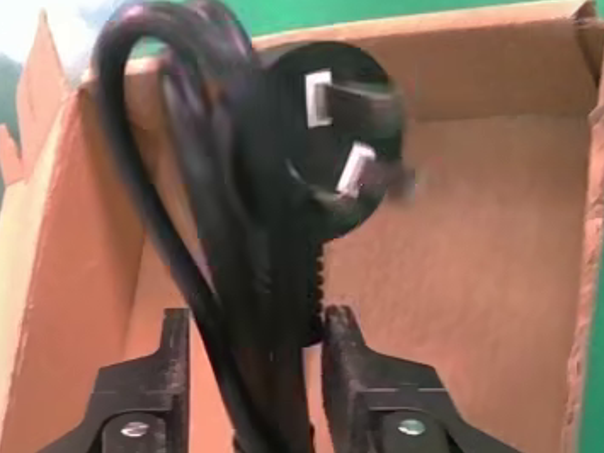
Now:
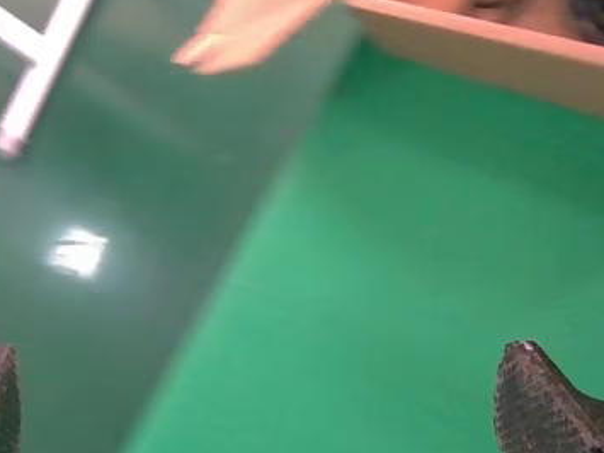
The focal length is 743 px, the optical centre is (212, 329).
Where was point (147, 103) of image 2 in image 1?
hidden
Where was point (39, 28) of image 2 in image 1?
out of view
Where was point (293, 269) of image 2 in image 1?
out of view
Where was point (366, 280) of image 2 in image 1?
out of view
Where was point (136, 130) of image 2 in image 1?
hidden
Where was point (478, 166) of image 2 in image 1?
out of view
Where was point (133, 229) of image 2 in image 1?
out of view
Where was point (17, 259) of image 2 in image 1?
out of view
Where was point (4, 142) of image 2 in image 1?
out of view
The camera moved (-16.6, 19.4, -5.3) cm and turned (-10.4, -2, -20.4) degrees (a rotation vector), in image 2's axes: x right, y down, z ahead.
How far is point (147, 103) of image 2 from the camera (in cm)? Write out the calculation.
In image 1: hidden, so can't triangulate
Estimated depth ~ 143.5 cm
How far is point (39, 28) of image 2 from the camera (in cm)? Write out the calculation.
In image 1: out of view, so can't triangulate
Estimated depth ~ 163.3 cm
